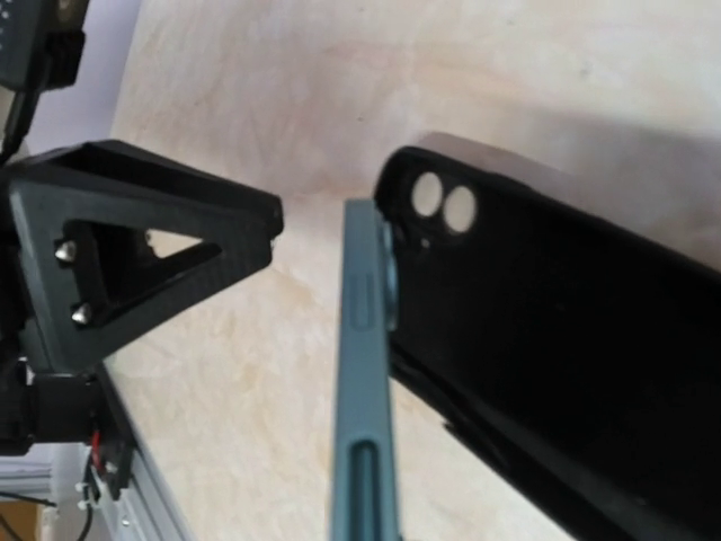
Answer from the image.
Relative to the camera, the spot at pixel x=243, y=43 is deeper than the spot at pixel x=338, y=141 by 91 mm.
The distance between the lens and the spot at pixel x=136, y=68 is 542 mm.
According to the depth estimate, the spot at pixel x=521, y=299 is 167 mm from the camera.
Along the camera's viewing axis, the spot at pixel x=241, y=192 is 209 mm out.
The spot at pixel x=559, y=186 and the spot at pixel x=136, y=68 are 505 mm apart.
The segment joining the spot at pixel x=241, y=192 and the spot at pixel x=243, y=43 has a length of 176 mm.
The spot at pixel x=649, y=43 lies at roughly 140 mm from the camera.
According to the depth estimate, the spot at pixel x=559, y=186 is 161 mm from the camera.
